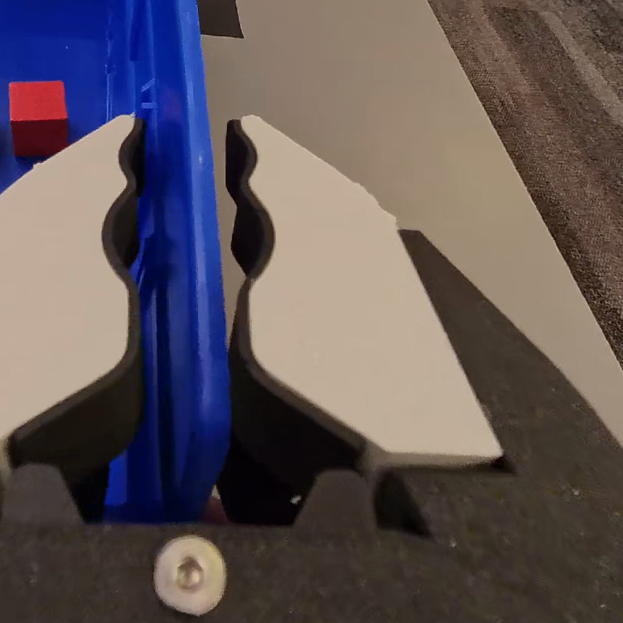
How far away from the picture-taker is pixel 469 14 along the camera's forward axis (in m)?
1.66

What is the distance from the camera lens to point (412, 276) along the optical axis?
0.09m

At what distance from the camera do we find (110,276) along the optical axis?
8.1 centimetres

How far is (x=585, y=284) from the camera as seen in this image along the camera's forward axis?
1304 millimetres

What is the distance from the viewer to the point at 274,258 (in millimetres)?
89

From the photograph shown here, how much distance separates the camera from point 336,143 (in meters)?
0.26

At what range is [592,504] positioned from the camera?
7.2cm

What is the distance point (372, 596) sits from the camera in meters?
0.06

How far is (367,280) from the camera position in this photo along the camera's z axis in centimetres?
8.9
